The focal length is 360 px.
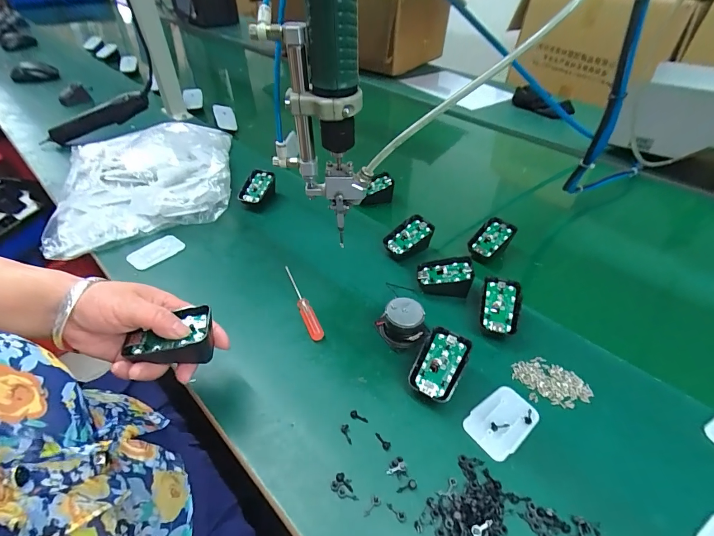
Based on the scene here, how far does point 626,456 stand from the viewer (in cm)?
32.3

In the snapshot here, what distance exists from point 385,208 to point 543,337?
320 millimetres

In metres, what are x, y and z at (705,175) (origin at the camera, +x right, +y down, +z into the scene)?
(0.702, -0.186, 0.725)

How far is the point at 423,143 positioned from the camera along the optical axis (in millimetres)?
1269

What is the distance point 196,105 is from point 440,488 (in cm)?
100.8

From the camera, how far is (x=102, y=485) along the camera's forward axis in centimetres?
24.6

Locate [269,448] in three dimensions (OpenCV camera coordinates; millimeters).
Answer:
(-78, 161, 322)

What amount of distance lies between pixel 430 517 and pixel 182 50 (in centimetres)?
232.2

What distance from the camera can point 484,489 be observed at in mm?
297

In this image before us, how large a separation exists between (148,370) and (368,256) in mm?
301

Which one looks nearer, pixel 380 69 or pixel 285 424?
pixel 285 424

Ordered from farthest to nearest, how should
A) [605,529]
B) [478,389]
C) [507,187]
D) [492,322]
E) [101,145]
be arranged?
[507,187] > [101,145] > [492,322] > [478,389] > [605,529]

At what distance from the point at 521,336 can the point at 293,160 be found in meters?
0.312

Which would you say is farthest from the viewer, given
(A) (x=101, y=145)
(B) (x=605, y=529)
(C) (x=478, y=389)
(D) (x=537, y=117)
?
(D) (x=537, y=117)

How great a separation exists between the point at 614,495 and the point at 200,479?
414mm

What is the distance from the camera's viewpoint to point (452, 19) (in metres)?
1.200

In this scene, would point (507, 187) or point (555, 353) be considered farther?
point (507, 187)

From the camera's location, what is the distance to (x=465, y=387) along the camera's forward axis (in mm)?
365

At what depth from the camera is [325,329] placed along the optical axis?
0.419 metres

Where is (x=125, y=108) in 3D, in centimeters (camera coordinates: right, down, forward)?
(-53.0, -36.4, 82.2)

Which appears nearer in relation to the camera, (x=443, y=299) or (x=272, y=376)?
(x=272, y=376)

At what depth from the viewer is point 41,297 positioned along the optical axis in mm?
308

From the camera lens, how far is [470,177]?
141.7 centimetres
